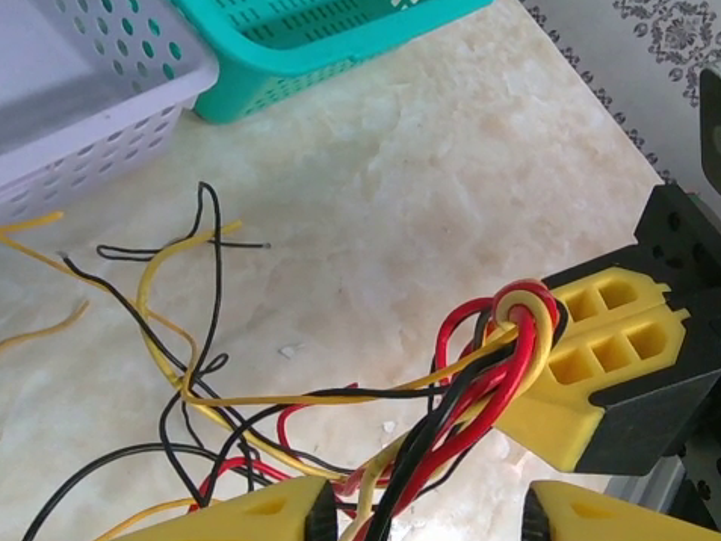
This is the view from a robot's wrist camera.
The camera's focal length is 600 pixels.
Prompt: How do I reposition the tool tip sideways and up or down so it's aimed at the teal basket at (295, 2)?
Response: 98 millimetres to the left / 72 millimetres up

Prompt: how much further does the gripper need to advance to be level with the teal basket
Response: 407 millimetres

